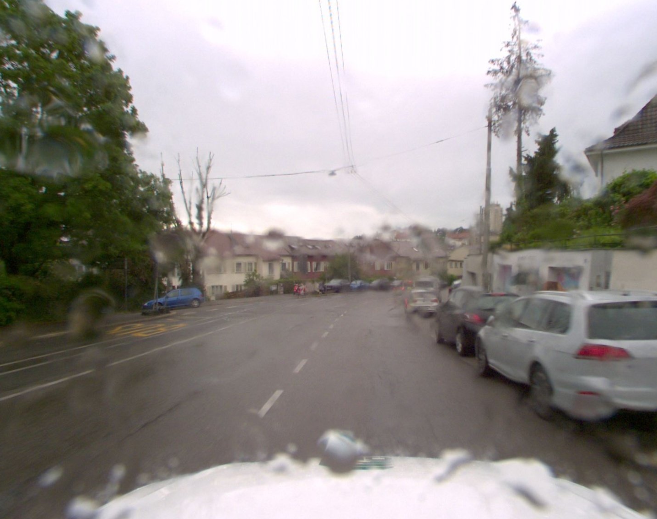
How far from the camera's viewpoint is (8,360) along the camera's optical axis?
934 centimetres

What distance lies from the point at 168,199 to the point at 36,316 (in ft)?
22.3

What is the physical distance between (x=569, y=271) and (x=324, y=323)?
933cm

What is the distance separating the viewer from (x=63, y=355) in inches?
393

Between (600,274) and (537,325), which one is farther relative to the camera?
(600,274)

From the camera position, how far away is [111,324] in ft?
53.1

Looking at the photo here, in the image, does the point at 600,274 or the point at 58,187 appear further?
the point at 58,187

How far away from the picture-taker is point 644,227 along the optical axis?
10.5m

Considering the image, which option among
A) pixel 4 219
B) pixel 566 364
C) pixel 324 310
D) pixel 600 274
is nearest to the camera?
pixel 566 364

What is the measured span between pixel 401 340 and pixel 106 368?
24.6ft

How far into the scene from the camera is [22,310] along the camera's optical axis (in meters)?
15.4

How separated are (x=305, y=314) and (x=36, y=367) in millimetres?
15732

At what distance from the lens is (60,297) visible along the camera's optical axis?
17.1 m

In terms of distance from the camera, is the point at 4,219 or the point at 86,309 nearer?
the point at 4,219

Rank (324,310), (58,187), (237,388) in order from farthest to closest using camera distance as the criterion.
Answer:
1. (324,310)
2. (58,187)
3. (237,388)

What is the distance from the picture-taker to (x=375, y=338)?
13.4 meters

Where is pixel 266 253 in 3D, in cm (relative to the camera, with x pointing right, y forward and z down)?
(-830, 6162, -65)

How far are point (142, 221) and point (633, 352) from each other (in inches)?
715

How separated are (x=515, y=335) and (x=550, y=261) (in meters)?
11.2

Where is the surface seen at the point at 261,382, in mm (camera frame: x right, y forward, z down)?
(-1096, 7274, 2012)

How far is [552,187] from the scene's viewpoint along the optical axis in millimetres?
37684

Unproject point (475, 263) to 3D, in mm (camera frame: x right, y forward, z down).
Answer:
(9488, 28083, 312)

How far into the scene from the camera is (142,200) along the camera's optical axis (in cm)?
1839
